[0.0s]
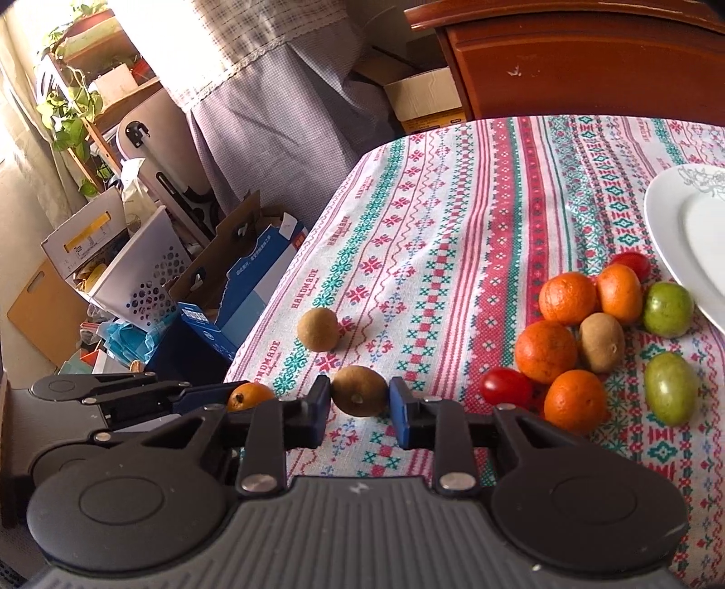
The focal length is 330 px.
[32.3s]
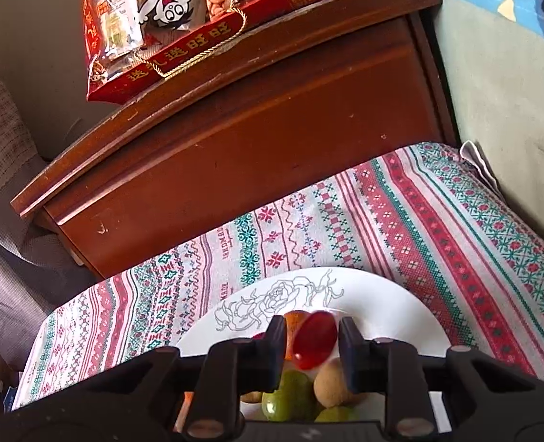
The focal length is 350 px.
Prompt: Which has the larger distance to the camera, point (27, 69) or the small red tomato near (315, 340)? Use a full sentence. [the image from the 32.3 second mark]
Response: For point (27, 69) versus the small red tomato near (315, 340), the deeper object is point (27, 69).

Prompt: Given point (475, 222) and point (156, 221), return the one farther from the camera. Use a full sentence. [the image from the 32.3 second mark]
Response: Of point (475, 222) and point (156, 221), the one sitting further away is point (156, 221).

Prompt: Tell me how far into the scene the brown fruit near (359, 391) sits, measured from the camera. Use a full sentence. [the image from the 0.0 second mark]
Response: From where the picture was taken, the brown fruit near (359, 391) is about 0.138 m away.

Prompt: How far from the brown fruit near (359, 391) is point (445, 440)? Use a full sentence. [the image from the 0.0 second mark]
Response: The Euclidean distance from point (445, 440) to the brown fruit near (359, 391) measures 0.068 m.

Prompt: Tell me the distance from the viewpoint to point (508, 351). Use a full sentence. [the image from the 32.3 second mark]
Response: The camera sees point (508, 351) at a depth of 0.141 m.

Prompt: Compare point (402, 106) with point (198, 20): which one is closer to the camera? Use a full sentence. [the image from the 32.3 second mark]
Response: Between point (198, 20) and point (402, 106), the nearer to the camera turns out to be point (402, 106).

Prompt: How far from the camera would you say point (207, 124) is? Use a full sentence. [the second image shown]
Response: The distance from the camera to point (207, 124) comes out to 0.306 m.

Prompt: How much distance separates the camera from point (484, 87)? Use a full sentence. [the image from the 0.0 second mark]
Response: Point (484, 87) appears at a camera distance of 0.303 m.

